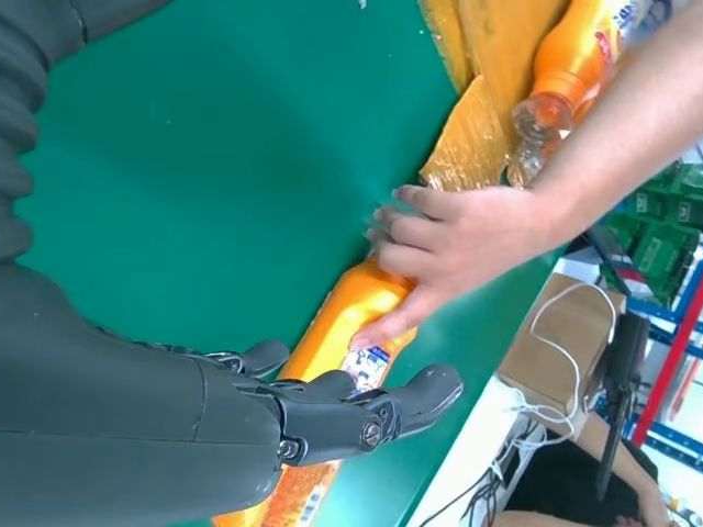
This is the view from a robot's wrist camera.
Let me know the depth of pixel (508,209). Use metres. 0.331
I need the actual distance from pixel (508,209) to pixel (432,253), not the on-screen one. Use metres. 0.061
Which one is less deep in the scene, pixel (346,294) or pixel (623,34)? pixel (346,294)
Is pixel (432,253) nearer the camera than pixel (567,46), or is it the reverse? pixel (432,253)
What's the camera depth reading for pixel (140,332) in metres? 0.287
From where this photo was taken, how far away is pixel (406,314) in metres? 0.359
